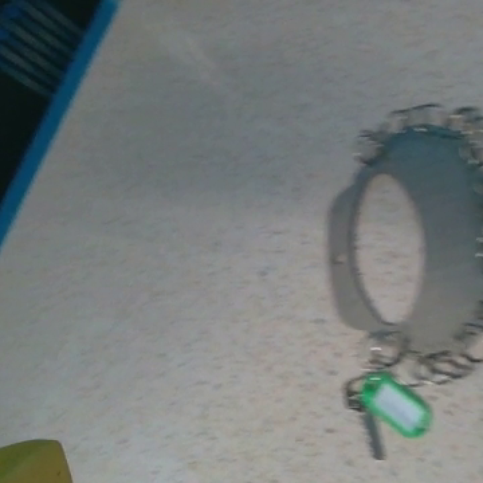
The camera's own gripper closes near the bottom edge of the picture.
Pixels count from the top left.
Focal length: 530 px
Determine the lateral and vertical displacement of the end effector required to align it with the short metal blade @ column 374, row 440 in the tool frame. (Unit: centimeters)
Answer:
3.1 cm right, 15.7 cm down
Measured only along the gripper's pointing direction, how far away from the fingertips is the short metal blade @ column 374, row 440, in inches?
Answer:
6.6 in
